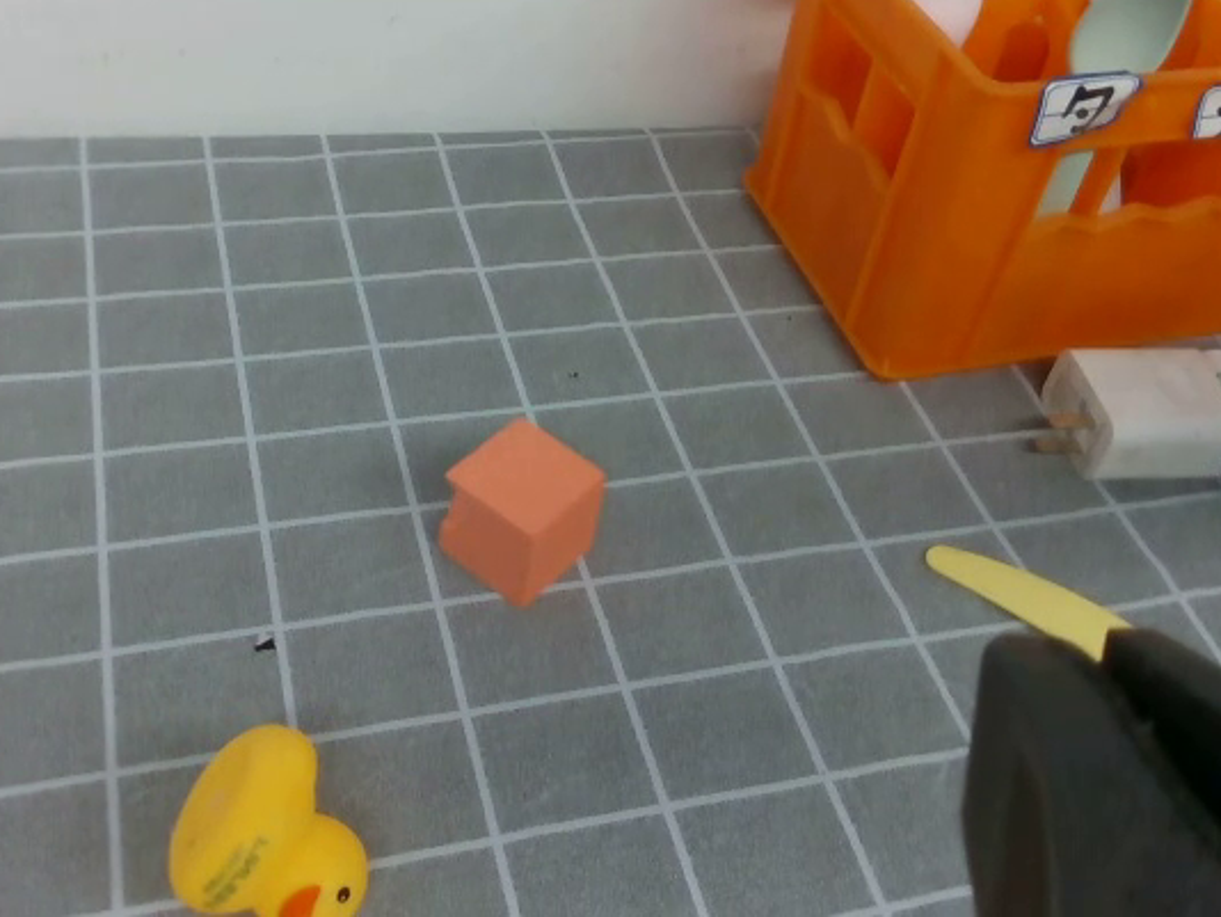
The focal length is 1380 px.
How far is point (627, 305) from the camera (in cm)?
57.6
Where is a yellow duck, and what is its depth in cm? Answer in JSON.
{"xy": [250, 847], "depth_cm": 33.9}
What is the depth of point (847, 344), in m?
0.572
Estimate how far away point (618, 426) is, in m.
0.521
